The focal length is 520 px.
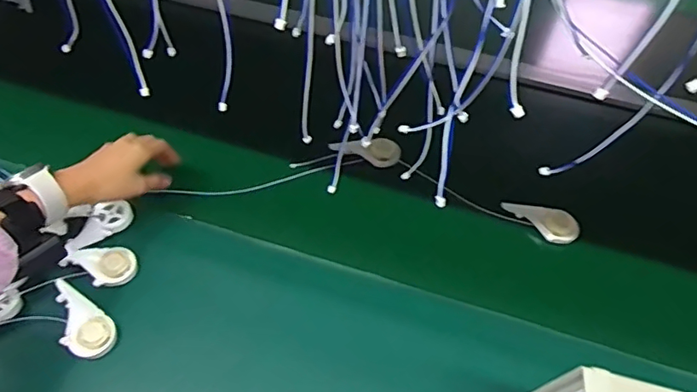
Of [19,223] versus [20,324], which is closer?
[19,223]

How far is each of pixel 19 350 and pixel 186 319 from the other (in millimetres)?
168

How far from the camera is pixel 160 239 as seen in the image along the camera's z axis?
618mm

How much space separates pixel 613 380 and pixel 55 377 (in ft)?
1.738

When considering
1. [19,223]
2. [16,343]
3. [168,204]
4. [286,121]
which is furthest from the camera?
[286,121]

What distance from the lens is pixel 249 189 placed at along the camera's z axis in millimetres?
683

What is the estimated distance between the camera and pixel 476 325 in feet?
1.849

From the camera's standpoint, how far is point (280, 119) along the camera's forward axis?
3.313 ft

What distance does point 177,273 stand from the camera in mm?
598

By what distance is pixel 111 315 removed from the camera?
22.34 inches

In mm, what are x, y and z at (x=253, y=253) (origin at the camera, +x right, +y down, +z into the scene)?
(-113, 68, 613)

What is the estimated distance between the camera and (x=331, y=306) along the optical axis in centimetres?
59.2

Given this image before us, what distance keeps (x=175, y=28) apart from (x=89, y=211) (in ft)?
1.376

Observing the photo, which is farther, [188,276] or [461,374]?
[188,276]

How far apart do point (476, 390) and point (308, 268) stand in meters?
0.225

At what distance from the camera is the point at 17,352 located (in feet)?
1.773

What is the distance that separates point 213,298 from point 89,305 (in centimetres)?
12.8

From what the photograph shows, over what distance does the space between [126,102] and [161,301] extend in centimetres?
46.8

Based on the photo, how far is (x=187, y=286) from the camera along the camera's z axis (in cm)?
59.6

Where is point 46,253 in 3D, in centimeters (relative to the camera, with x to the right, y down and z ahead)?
(-30.5, 5.8, 52.3)

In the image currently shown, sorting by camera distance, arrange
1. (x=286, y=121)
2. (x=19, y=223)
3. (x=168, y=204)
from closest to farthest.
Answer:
1. (x=19, y=223)
2. (x=168, y=204)
3. (x=286, y=121)

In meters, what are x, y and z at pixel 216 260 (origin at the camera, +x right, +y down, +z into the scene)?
(-0.156, 0.076, 0.608)
